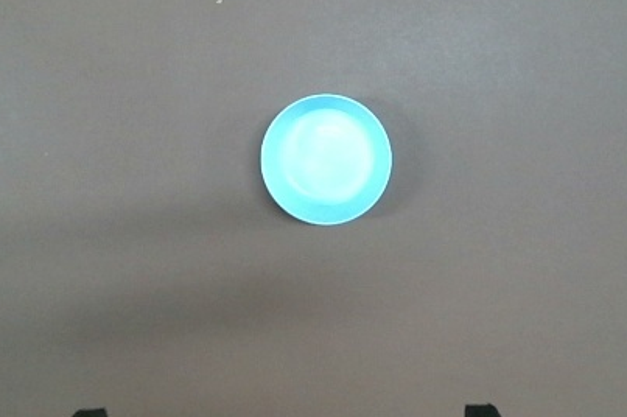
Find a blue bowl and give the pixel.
(327,157)
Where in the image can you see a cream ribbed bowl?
can't see any cream ribbed bowl
